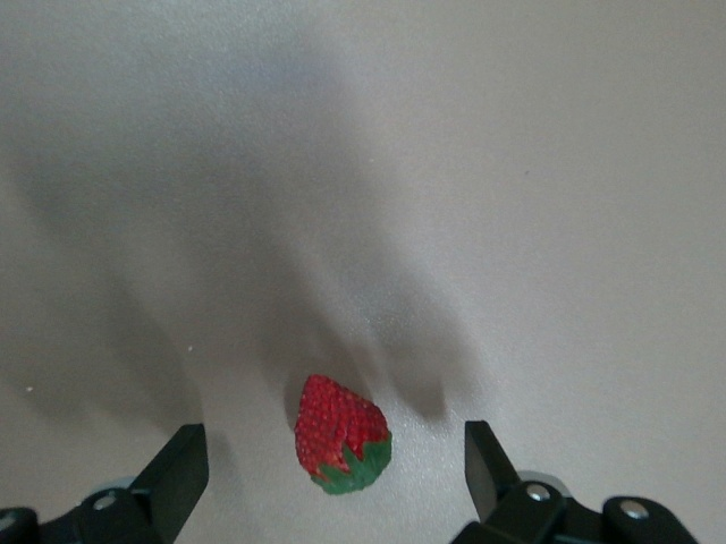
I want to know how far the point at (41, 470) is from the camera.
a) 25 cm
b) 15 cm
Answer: b
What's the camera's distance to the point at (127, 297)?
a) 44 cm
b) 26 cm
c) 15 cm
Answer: c
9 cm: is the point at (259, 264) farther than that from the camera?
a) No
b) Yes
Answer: b
